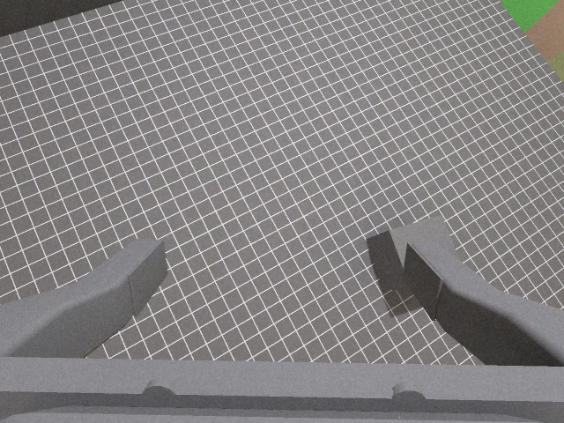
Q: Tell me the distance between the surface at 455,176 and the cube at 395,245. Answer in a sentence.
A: That's roughly 13.9 centimeters.
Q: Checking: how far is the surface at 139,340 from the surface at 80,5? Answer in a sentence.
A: My estimate is 47.6 centimeters.
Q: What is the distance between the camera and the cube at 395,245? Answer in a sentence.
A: I'd estimate 24.4 centimeters.
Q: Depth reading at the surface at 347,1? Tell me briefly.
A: Close to 36.4 centimeters.
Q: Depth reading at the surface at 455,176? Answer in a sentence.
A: It's about 32.3 centimeters away.
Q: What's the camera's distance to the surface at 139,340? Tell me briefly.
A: Maybe 25.1 centimeters.
